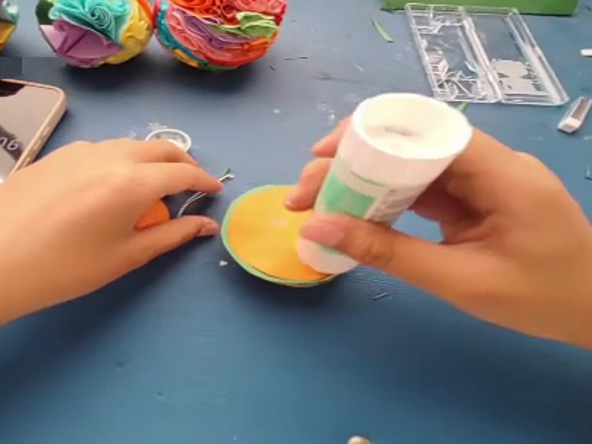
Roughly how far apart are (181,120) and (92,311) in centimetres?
15.6

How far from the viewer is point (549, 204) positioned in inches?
5.89

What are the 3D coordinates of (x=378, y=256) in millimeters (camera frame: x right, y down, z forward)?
(24, 13, 153)

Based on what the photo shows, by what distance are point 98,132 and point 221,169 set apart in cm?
8.4

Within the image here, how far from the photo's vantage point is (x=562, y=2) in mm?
383

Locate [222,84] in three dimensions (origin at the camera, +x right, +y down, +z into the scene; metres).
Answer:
(-0.049, -0.121, 0.295)

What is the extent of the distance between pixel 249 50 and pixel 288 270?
0.579 feet

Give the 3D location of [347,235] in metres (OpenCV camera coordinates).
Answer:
(0.015, 0.005, 0.153)

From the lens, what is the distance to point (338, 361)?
0.228 m

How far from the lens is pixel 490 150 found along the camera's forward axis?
0.146 m

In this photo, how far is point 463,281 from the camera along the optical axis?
155mm

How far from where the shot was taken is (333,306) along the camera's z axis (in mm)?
236

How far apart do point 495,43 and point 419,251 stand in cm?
29.7

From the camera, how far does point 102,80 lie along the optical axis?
0.284 m

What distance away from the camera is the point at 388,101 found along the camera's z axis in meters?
0.126

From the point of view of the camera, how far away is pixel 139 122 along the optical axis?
0.887 feet
